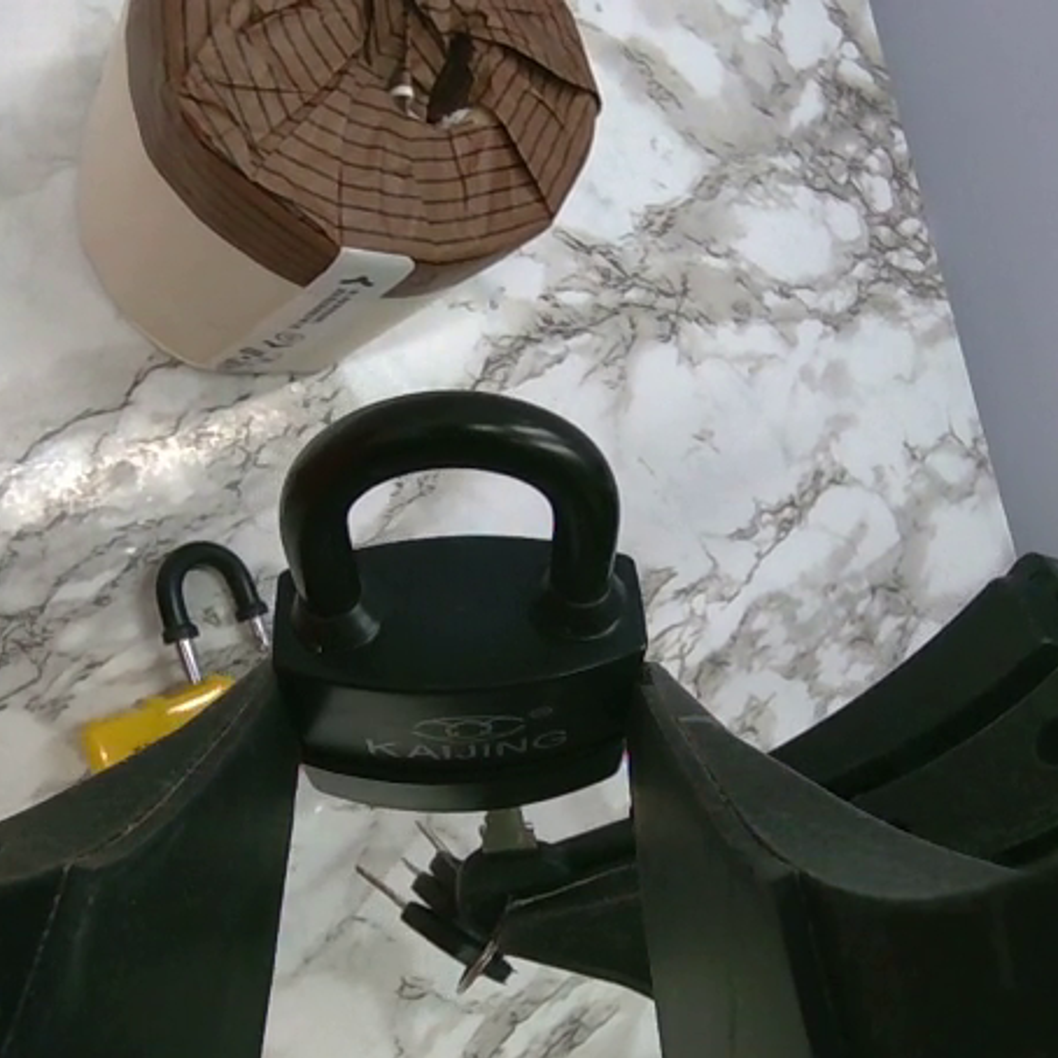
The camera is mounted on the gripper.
Now determine: the black padlock or the key, which is farther from the camera?
a: the black padlock
b: the key
b
Would a ruler show the black padlock as wider than 1.3 inches?
a: Yes
b: No
a
